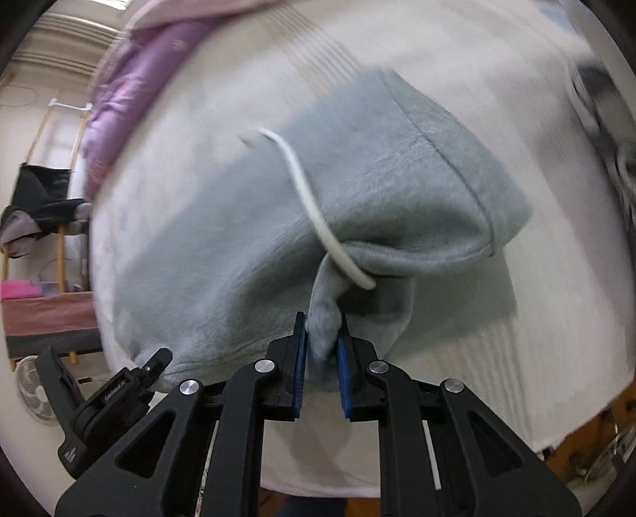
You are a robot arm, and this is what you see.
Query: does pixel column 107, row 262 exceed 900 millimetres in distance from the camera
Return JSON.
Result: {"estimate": false}
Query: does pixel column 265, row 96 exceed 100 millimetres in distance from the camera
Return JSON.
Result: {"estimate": true}
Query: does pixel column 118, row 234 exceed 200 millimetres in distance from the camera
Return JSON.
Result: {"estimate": true}
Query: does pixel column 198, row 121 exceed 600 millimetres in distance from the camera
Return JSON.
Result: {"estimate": false}
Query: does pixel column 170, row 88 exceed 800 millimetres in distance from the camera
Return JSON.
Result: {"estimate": false}
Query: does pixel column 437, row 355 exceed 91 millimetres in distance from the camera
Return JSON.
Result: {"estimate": true}
